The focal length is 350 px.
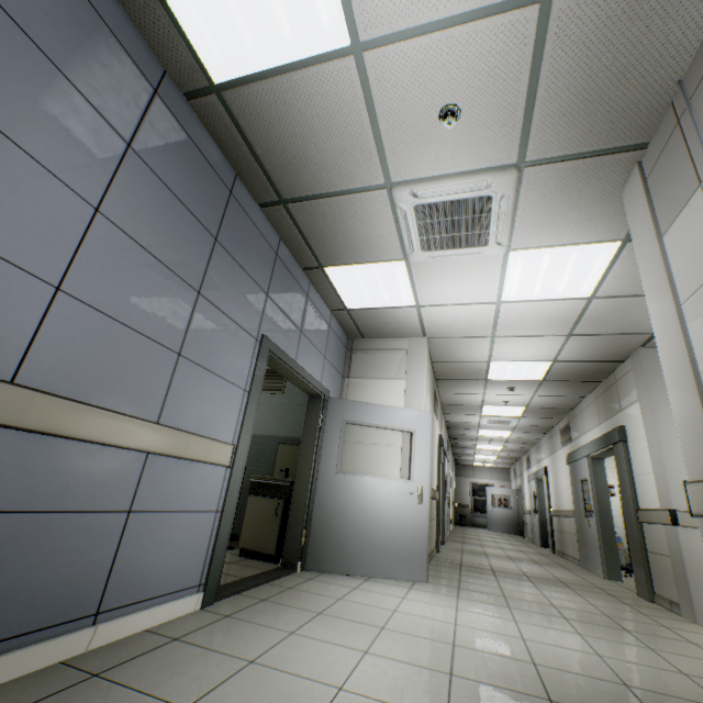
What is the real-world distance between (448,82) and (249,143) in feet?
4.93

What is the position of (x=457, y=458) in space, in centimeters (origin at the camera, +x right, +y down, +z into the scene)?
(563, 568, 1866)

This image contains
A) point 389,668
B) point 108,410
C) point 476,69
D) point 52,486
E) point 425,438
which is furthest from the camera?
point 425,438

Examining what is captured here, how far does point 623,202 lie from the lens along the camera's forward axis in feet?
8.94

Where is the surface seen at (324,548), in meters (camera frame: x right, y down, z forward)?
(-0.31, 2.28, 4.07)

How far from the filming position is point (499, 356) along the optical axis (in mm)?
5898

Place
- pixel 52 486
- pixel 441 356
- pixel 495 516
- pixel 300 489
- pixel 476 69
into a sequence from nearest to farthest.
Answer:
pixel 52 486
pixel 476 69
pixel 300 489
pixel 441 356
pixel 495 516

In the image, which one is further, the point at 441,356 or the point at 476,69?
the point at 441,356

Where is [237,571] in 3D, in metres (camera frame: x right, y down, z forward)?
(-1.19, 2.31, 3.69)

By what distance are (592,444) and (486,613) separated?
4737 millimetres

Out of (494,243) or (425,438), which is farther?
(425,438)

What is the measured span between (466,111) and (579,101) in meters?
0.68

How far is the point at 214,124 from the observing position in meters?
2.61

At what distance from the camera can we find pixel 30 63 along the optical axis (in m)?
1.58

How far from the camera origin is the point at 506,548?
31.7 ft

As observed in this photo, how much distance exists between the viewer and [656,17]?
1.80m

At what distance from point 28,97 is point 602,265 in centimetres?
445

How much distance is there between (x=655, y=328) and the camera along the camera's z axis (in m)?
2.29

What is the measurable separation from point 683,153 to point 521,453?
1472 cm

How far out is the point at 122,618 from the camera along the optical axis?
195cm

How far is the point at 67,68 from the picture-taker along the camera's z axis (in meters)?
1.73

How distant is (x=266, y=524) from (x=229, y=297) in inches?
120

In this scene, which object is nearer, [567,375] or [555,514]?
[567,375]
